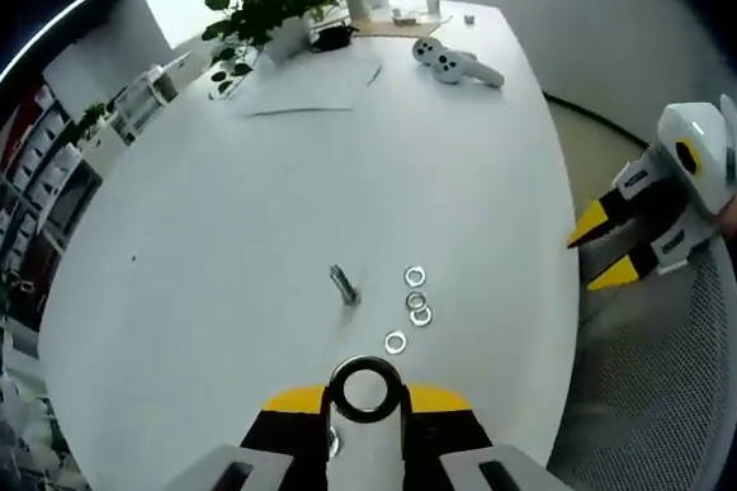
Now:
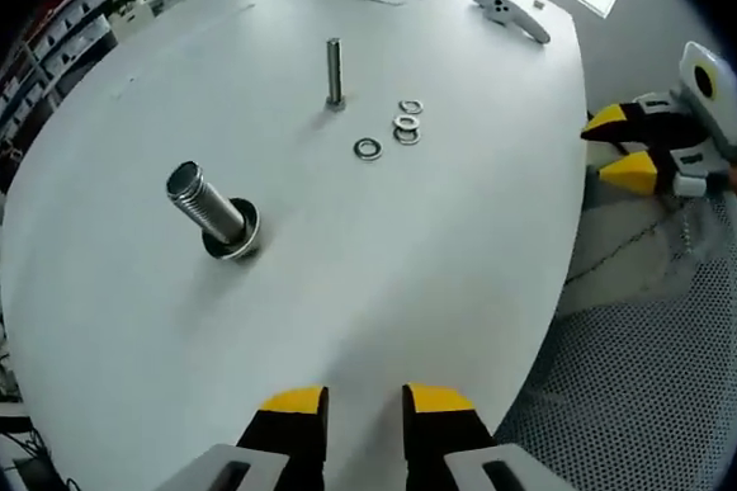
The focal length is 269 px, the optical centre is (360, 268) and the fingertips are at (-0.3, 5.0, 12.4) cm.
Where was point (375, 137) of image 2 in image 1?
[397, 331]
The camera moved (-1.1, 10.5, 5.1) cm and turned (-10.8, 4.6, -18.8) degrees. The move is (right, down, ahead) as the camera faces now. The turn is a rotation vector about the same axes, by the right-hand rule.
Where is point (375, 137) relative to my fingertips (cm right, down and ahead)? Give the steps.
In image 1: (397, 331)
Lens distortion: too large to triangulate
Estimated depth: about 17.5 cm
Right of the camera: about 1.1 cm
Down from the camera: about -9.3 cm
From the fingertips = (right, down, depth) - fingertips = (1.1, -9.3, 17.5) - (-0.3, 5.0, 12.4) = (1.4, -14.3, 5.1) cm
Between the fingers? no
